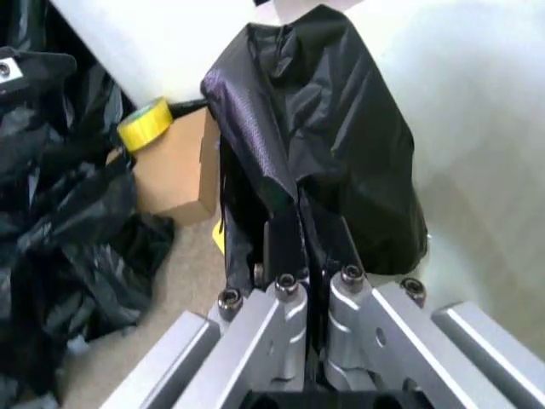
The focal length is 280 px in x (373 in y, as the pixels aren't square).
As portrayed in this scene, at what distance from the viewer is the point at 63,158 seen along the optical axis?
24.47 inches

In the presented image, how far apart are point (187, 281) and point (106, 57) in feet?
1.416

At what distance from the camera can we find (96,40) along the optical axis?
59.9 centimetres

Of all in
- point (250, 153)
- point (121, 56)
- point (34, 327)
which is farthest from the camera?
point (121, 56)

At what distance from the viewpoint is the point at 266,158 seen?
13.6 centimetres

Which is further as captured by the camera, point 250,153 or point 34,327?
point 34,327

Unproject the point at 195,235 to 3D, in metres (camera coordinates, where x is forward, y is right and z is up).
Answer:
(0.567, -0.148, -0.044)

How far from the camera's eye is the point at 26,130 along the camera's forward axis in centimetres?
56.1

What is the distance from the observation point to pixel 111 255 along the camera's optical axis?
478mm

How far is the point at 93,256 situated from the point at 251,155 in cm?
46.7

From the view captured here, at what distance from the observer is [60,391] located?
0.552 meters

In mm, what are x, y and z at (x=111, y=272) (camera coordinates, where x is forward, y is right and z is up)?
(484, -275, -86)

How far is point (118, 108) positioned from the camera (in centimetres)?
69.4

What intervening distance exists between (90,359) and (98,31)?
50.6 centimetres

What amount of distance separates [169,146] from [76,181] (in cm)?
24.2

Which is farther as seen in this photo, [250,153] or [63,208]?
[63,208]

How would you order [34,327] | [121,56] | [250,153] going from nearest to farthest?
[250,153] < [34,327] < [121,56]

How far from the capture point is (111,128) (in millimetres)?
686

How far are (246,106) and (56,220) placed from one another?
660mm

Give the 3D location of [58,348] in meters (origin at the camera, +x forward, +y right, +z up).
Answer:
(0.494, -0.376, -0.190)

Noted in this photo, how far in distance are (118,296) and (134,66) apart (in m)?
0.382

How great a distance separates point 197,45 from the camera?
53.7 centimetres

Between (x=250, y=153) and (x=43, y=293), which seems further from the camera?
(x=43, y=293)
